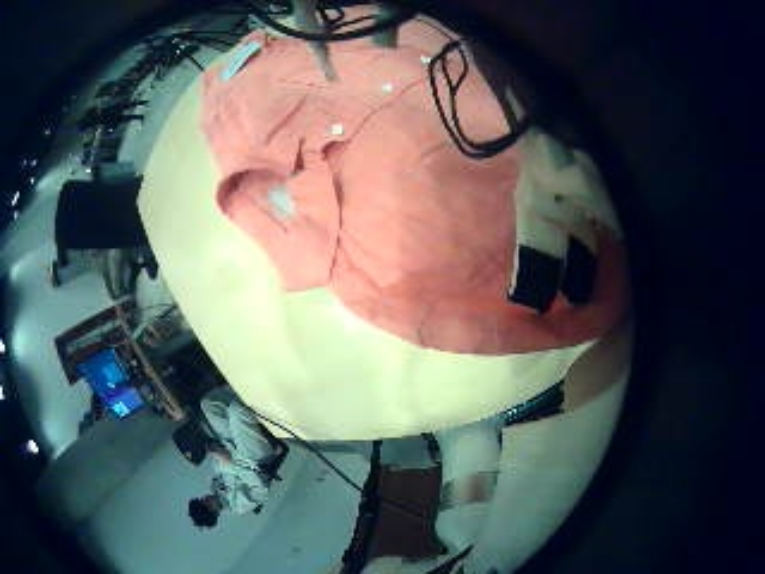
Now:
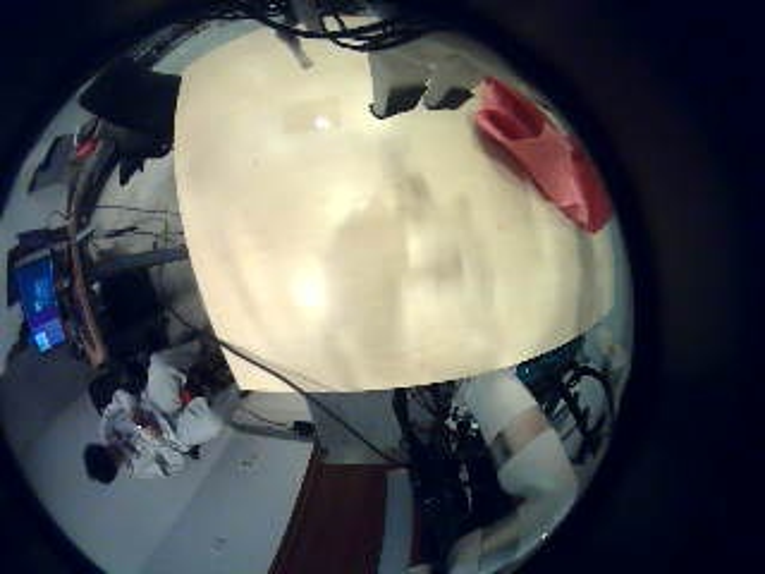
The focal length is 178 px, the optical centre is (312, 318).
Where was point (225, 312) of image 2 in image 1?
[248, 395]
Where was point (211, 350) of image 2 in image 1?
hidden
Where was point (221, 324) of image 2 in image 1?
[249, 401]
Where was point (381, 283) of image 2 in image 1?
[317, 383]
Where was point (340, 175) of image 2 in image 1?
[265, 324]
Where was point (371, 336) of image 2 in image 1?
[328, 410]
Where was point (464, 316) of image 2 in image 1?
[391, 397]
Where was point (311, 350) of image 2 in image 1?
[300, 416]
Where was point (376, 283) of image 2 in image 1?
[314, 383]
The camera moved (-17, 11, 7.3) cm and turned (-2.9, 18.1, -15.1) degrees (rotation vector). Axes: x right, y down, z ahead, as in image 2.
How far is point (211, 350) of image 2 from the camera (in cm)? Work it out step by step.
Match in image 1: hidden, so can't triangulate
Depth ≈ 124.6 cm
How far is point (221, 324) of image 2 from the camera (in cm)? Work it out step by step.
Match in image 1: (249, 401)
Lens distortion: too large to triangulate
Depth ≈ 25.1 cm
